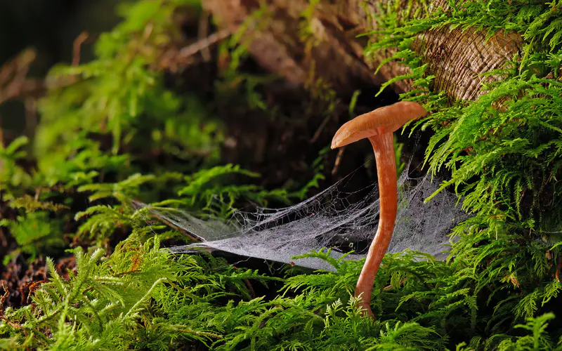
How far is the mushroom cap from me, looking through this camera in millimetres? Just the number. -> 157
Does the gap between the lens and the spider web exceed 400 mm? (Y/N) -> N
Which of these two is further from the camera: the spot at (186, 199), the spot at (508, 207)? -> spot at (186, 199)
How far is the mushroom seen at (386, 179) from me, looking through this camera in millimetres? Just the number. -> 168
